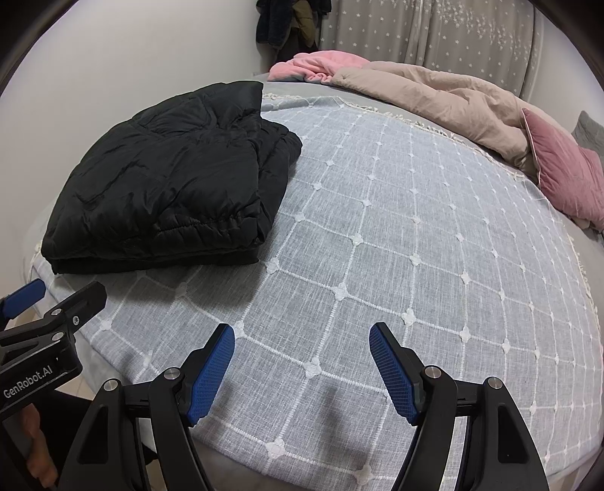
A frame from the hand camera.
3D distance between the spot at pixel 286,381 and the spot at pixel 398,310 = 11.0 centimetres
the spot at pixel 305,372 vs the spot at pixel 488,261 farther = The spot at pixel 488,261
farther one between the spot at pixel 275,232 and the spot at pixel 325,335 = The spot at pixel 275,232
the spot at pixel 286,381 distance from viewpoint = 14.9 centimetres
nearer item, the spot at pixel 398,310 vs the spot at pixel 341,454 = The spot at pixel 341,454
real distance the spot at pixel 305,372 to the spot at pixel 341,454 = 6.8 centimetres
spatial distance the spot at pixel 488,261 to the spot at pixel 275,232 = 26.5 centimetres
